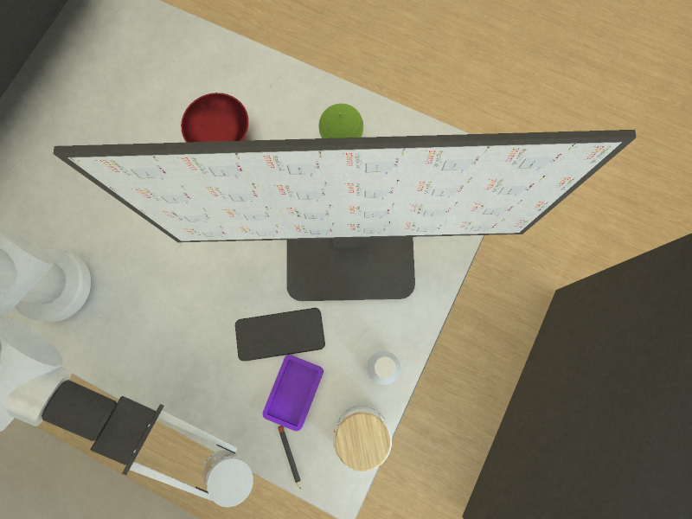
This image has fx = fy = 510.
Looking at this photo, is the jar at (362, 438) or the bowl at (214, 119) farther from where the picture was taken?
Answer:
It would be the bowl.
Along the viewing direction, how far away is the phone at (279, 334)?
Answer:
Roughly 0.853 m from the viewpoint.
Pixel (584, 297) vs pixel (397, 366): is the first one farther from the camera? True or false?
Answer:
true
